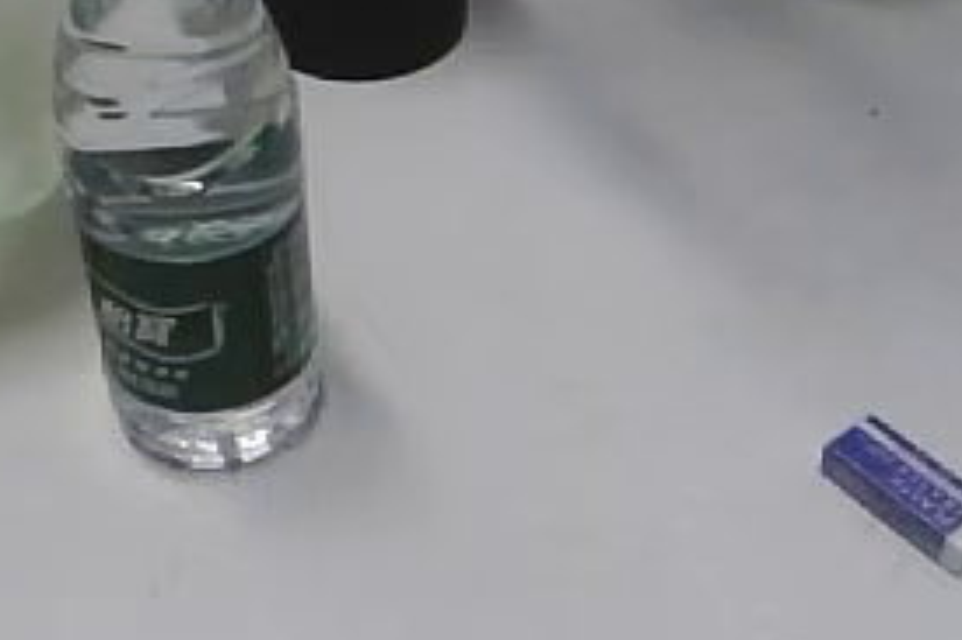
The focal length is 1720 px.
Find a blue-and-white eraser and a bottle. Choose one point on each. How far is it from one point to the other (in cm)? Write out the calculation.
Blue-and-white eraser: pixel (872, 463), depth ≈ 46.7 cm
Bottle: pixel (173, 78), depth ≈ 39.1 cm
Difference across the image ≈ 19.7 cm
Depth difference = 46.7 - 39.1 = 7.6 cm
Straight-line distance = sqrt(difference across the image^2 + depth difference^2) = sqrt(19.7^2 + 7.6^2) = 21.1 cm
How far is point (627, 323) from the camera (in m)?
0.519
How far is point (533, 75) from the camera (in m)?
0.603
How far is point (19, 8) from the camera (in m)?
0.568
